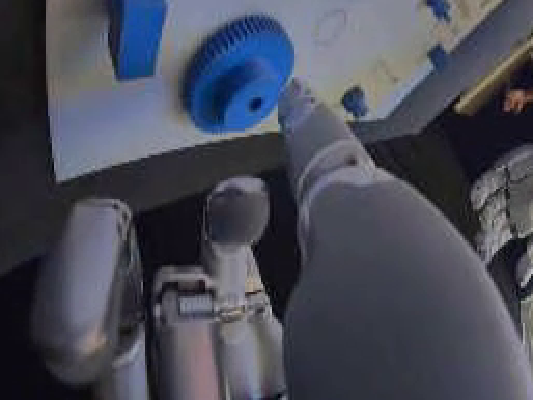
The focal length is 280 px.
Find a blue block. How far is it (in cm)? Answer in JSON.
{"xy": [135, 3], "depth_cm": 5.3}
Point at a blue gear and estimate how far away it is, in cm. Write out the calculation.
Pixel: (237, 75)
Opposite edges: (209, 130), (266, 17)
Span in pixels = sqrt((266 - 209)^2 + (130 - 17)^2) = 127 px
True span: about 5.4 cm
Depth = focal length * true span / span in pixels = 280 * 5.4 / 127 = 11.9 cm
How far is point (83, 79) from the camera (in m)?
0.081
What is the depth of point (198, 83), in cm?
11.2
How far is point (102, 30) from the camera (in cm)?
7.2
